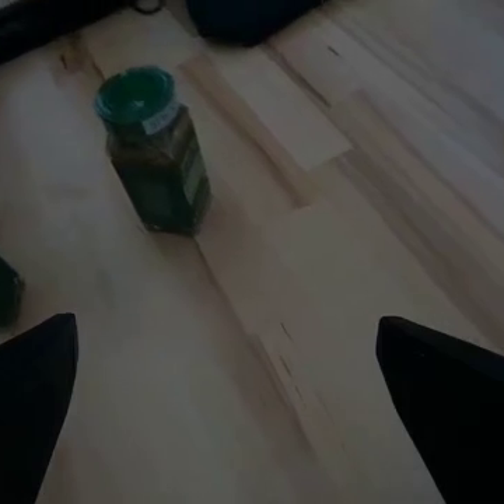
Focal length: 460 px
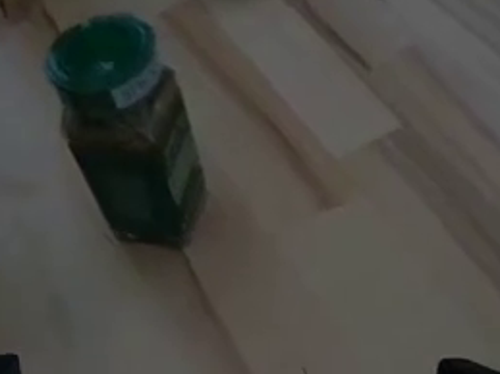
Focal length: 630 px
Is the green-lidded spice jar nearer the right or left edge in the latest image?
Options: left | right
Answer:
left
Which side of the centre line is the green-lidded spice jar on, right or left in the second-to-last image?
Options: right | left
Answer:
left
